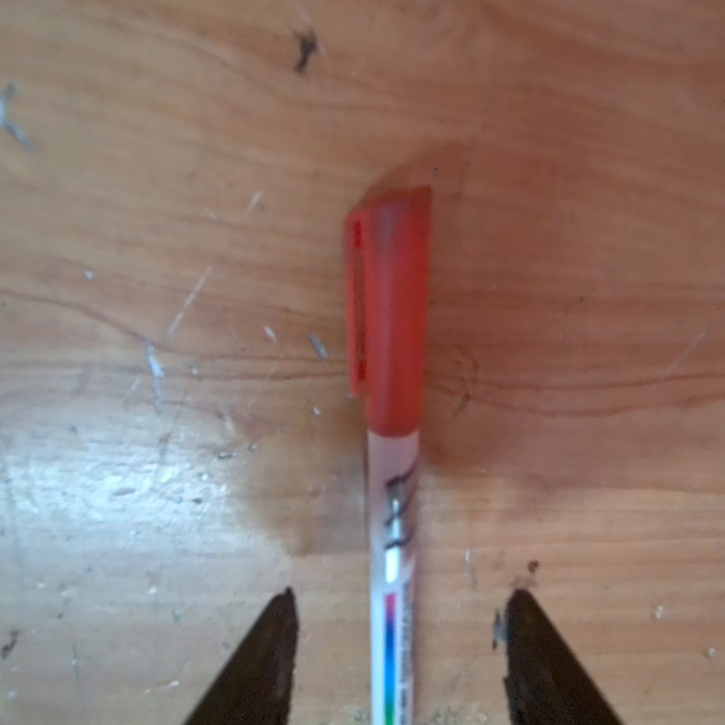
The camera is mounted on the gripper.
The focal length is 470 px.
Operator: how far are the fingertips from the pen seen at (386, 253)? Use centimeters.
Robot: 7 cm
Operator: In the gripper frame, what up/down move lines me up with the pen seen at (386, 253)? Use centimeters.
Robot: up 6 cm
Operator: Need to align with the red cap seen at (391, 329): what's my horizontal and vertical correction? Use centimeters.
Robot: left 0 cm and up 5 cm
